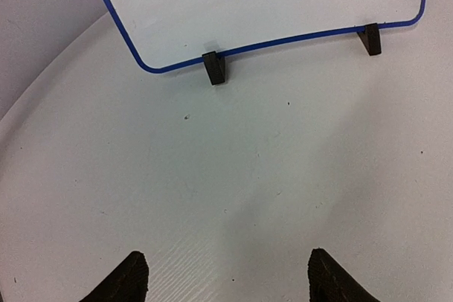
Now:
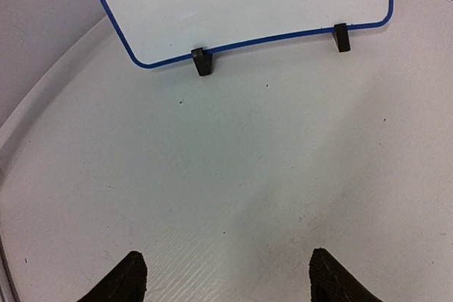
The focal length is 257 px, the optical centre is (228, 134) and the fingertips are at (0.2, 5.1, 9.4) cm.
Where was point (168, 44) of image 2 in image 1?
[178, 45]
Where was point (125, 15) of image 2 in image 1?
[129, 11]
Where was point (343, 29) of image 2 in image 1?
[374, 29]
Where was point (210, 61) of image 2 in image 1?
[224, 65]
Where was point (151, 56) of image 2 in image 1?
[158, 59]
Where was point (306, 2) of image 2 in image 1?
out of view
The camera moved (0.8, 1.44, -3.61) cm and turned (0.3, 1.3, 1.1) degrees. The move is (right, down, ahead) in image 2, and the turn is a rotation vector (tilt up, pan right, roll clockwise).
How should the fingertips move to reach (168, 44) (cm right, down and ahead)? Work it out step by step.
Match in image 1: (178, 45)
Lens distortion: small
Without the rotation = (178, 45) rotated by (-0.3, -1.3, -1.1) degrees = (170, 47)
Disparity in y = 47 - 44 = 3 px, too small to triangulate
Depth by eye: about 26.9 cm
Right of the camera: about -6.7 cm
Down from the camera: about -10.1 cm
From the fingertips = (right, down, depth) - fingertips = (-6.7, -10.1, 26.9) - (0.2, 5.1, 9.4) = (-6.9, -15.2, 17.5) cm
Would the fingertips close on that exact spot? no
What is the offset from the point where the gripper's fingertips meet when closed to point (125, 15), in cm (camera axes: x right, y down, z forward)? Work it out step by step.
Match in image 1: (129, 11)
Lens distortion: too large to triangulate
Depth by eye: about 24.1 cm
Right of the camera: about -11.1 cm
Down from the camera: about -12.9 cm
From the fingertips = (right, down, depth) - fingertips = (-11.1, -12.9, 24.1) - (0.2, 5.1, 9.4) = (-11.3, -18.0, 14.7) cm
Would the fingertips close on that exact spot? no
